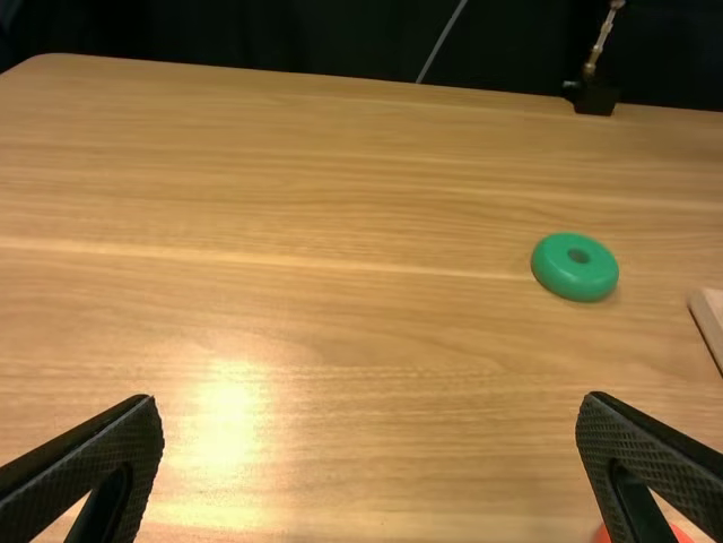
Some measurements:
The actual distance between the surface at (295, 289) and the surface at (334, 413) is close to 0.092m.
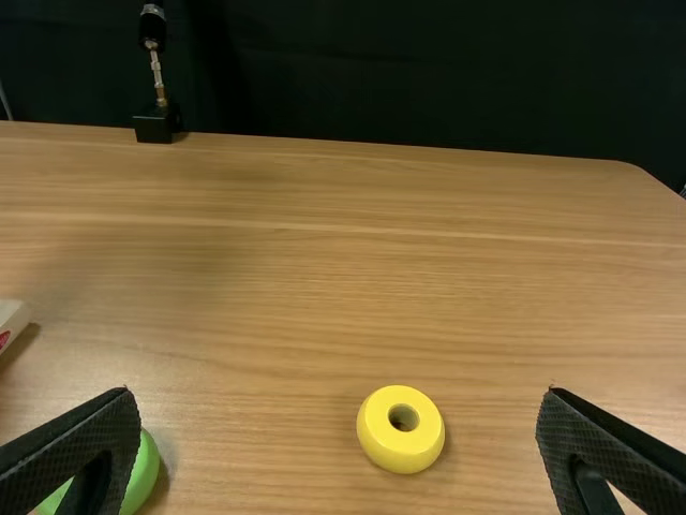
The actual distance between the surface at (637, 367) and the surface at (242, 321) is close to 0.290m.
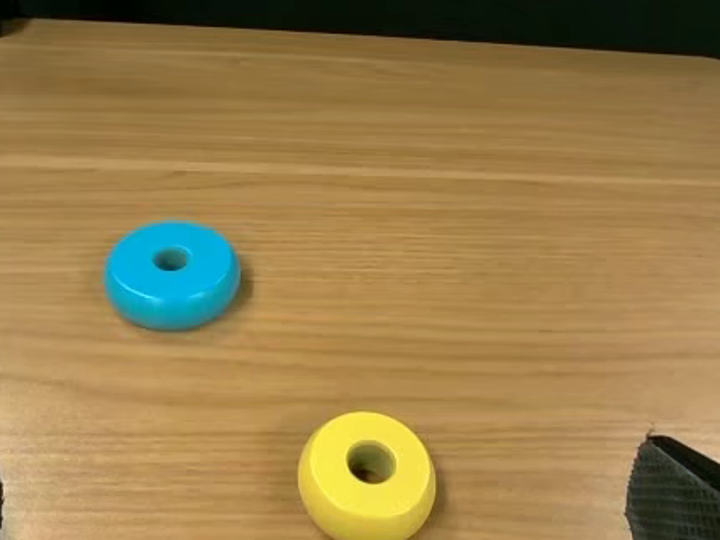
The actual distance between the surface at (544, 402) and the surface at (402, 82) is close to 0.315m.
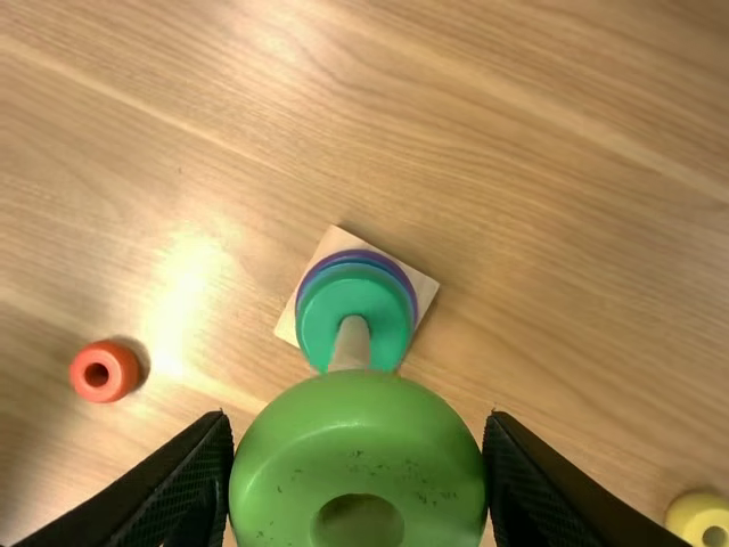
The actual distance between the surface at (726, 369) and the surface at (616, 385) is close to 0.079m.
